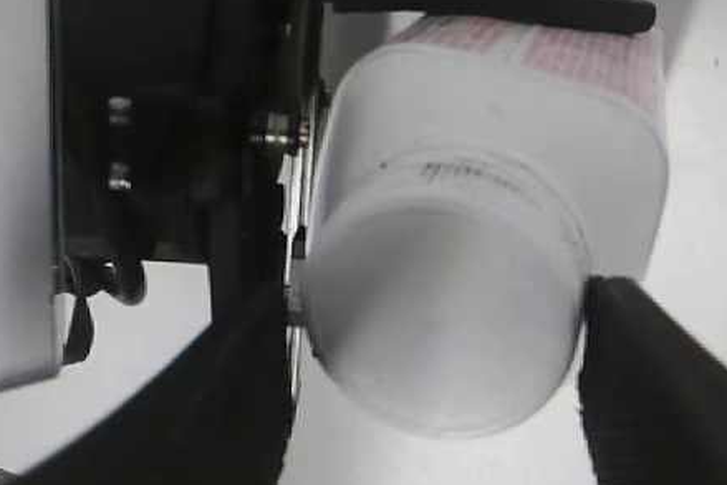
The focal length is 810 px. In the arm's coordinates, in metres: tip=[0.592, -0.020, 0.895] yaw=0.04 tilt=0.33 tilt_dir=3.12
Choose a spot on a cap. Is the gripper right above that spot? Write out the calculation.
Cap: at (441, 320)
Spot straight below the gripper: (436, 341)
Error right in the picture ≈ 0.003 m
Error up in the picture ≈ 0.010 m
Picture right, in the arm's axes = (cos(yaw), sin(yaw)) = (cos(0.04), sin(0.04)) = (0.999, 0.040)
Picture up, in the arm's axes = (-sin(yaw), cos(yaw)) = (-0.040, 0.999)
Move = error right * picture right + error up * picture up = 0.003 * (0.999, 0.040) + 0.010 * (-0.040, 0.999) = (0.003, 0.010) m
Goal = tip + move = (0.592, -0.020) + (0.003, 0.010) = (0.595, -0.010) m
Length of the move = sqrt(0.003^2 + 0.010^2) = 0.010 m
Lined up (within 0.02 m)? 0.010 < 0.02, so yes
